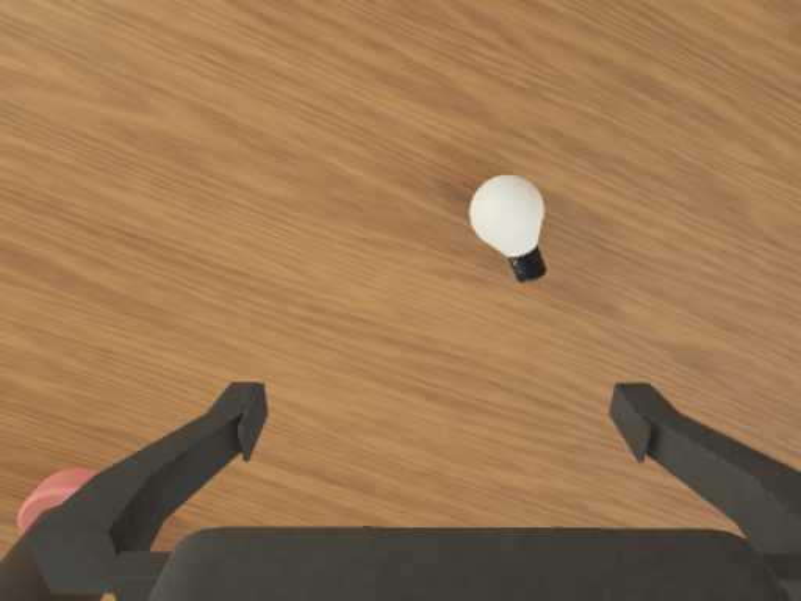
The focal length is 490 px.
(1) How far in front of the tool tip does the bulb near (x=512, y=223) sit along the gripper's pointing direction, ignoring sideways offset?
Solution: 10.2 cm
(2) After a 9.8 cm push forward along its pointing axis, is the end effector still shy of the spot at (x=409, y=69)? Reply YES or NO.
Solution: YES
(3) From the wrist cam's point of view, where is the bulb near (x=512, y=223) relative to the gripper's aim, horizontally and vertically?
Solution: 4.0 cm right and 2.8 cm up
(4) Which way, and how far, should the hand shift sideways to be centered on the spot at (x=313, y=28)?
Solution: 5.4 cm left
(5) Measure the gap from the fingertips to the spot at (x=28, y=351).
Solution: 28.8 cm
